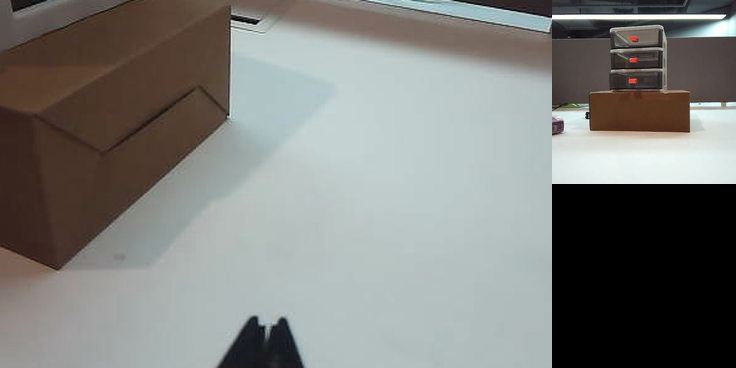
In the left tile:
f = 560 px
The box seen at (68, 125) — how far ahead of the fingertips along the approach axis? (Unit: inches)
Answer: 6.2 in
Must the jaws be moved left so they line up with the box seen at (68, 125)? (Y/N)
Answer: Y
